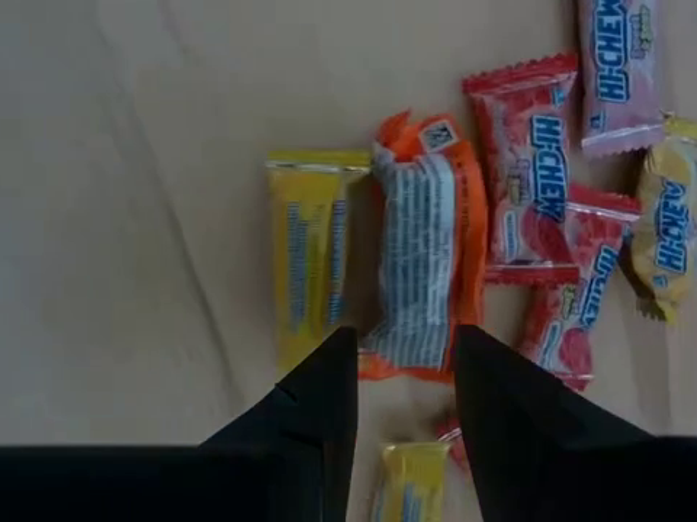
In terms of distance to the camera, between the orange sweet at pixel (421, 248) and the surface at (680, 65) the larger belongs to the surface at (680, 65).
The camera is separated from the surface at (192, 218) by 118 mm.
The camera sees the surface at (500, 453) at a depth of 76 mm.
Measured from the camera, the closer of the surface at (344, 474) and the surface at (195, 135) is the surface at (344, 474).
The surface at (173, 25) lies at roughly 107 mm from the camera.
